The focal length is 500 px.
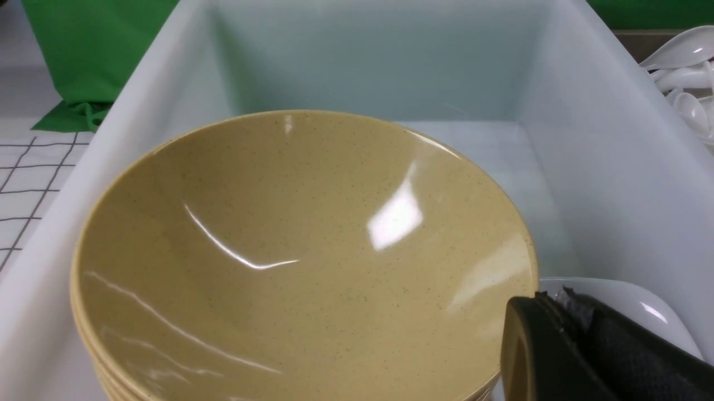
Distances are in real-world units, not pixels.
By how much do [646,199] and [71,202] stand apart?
37.9cm

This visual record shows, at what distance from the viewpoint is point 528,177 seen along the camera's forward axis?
0.533m

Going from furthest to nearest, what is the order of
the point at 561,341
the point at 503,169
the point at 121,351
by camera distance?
the point at 503,169 → the point at 121,351 → the point at 561,341

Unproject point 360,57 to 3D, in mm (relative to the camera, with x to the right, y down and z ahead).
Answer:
(1, -164, 555)

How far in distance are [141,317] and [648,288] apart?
0.335 metres

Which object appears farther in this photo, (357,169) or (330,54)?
(330,54)

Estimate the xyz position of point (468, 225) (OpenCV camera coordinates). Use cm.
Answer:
(6.5, 1.1, 30.0)

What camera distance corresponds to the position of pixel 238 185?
329 millimetres

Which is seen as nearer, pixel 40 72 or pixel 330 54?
pixel 330 54

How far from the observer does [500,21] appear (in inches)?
20.91

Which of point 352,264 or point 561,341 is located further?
point 352,264

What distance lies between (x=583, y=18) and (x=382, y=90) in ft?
0.710

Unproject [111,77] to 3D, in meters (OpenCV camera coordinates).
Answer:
(-0.285, -0.149, 0.582)

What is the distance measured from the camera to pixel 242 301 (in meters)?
0.310

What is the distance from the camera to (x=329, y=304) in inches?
12.46

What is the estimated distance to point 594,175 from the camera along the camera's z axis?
0.436m

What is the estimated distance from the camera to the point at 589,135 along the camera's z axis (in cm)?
44.6

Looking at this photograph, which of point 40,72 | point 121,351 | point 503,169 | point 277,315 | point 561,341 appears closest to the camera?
point 561,341

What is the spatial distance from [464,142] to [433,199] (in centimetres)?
27.3

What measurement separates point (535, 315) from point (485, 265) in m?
0.178

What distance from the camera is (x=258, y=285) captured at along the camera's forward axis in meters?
0.320

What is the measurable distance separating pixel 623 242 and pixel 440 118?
0.274 meters

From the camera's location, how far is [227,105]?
1.815ft
